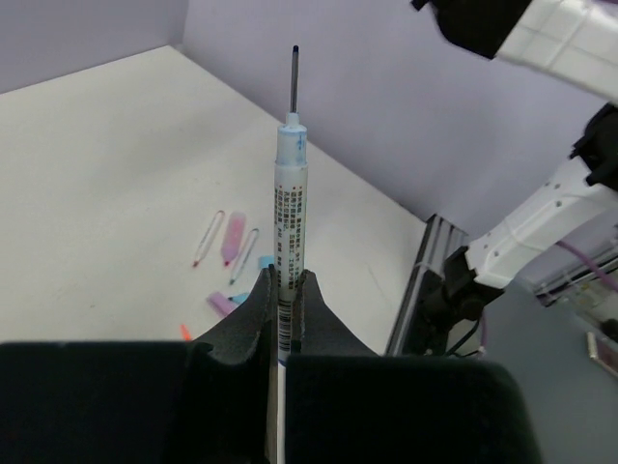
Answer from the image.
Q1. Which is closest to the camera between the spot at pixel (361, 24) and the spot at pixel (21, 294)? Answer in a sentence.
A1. The spot at pixel (21, 294) is nearer.

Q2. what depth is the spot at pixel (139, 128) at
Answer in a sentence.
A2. That's 64.4 centimetres.

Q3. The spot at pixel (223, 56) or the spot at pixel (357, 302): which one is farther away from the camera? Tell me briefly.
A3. Probably the spot at pixel (223, 56).

